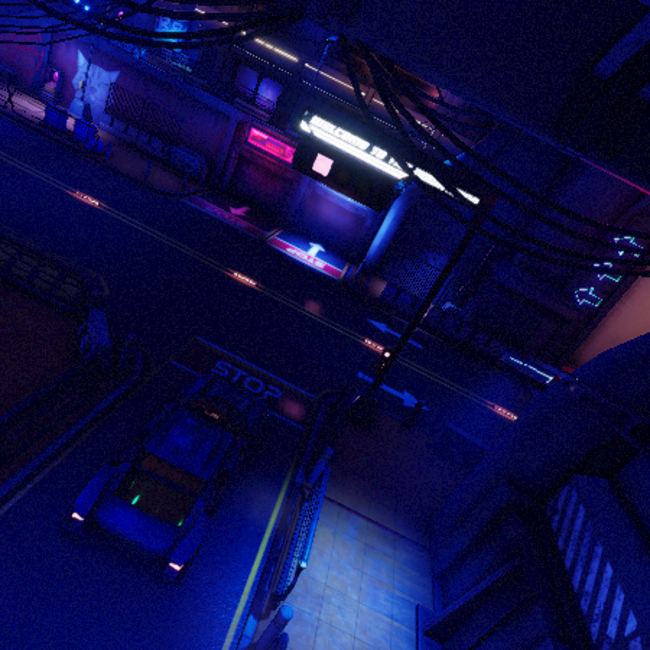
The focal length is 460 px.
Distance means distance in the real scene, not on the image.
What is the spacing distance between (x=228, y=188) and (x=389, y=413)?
21.2 meters

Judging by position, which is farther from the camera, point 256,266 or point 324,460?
point 256,266

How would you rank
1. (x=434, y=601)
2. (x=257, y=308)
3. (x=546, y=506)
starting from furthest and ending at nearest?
(x=257, y=308) > (x=434, y=601) > (x=546, y=506)

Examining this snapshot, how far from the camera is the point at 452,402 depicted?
725 inches

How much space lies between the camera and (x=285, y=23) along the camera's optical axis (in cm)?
855

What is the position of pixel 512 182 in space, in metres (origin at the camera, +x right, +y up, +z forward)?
(3.42, 2.59, 8.85)

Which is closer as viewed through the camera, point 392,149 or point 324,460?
point 392,149

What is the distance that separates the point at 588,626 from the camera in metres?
6.48

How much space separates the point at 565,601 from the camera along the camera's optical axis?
6.95 m

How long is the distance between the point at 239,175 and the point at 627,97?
25.3 m

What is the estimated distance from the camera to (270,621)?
6.74 m

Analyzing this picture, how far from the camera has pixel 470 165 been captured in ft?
82.8

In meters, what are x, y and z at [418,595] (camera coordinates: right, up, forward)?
(1.90, -5.57, 9.27)

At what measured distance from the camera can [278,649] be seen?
590 cm

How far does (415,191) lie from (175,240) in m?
13.5

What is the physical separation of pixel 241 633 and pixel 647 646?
5.68 meters

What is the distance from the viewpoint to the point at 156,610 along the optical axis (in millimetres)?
6960

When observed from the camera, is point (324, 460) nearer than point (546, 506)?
No

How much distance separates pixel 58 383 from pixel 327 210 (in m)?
23.9

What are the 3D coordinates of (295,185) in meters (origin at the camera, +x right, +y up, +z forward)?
(-1.91, 8.59, 29.25)

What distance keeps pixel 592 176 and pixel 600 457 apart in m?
17.0

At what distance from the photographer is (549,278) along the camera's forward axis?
78.8 ft

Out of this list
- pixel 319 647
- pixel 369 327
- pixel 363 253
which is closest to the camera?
pixel 319 647
